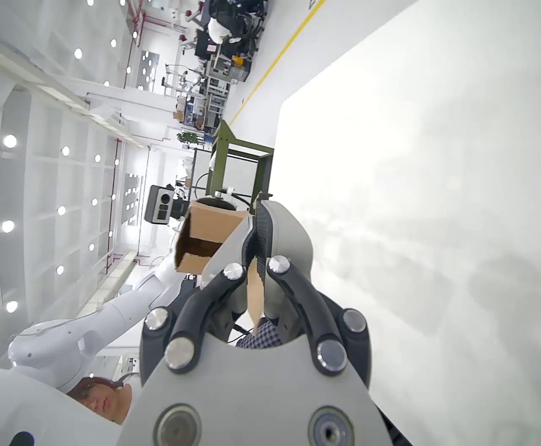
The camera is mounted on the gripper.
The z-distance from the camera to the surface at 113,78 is 4.74 m.
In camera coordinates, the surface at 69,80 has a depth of 3.56 m.
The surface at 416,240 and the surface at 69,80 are 5.78 m apart.
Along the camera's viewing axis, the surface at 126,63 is 4.85 m out.
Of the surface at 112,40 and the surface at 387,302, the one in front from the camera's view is the surface at 387,302.
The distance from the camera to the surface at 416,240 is 0.25 m.
